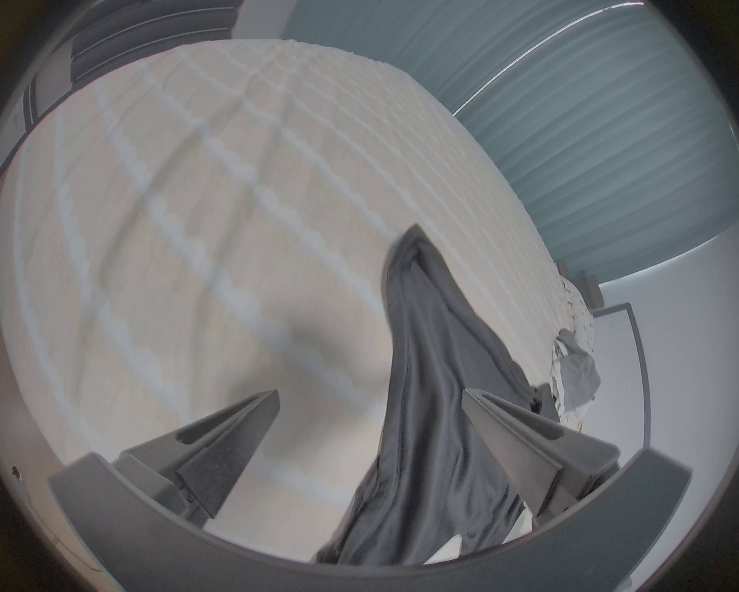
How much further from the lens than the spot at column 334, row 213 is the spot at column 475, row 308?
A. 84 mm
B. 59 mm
A. 84 mm
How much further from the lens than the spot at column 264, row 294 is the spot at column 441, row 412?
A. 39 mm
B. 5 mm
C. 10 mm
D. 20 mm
A. 39 mm
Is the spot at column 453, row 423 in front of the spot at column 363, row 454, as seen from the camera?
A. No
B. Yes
A. No
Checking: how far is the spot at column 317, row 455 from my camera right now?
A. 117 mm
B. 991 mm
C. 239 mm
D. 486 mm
A. 117 mm
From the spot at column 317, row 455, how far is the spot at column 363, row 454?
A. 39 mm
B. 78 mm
A. 39 mm
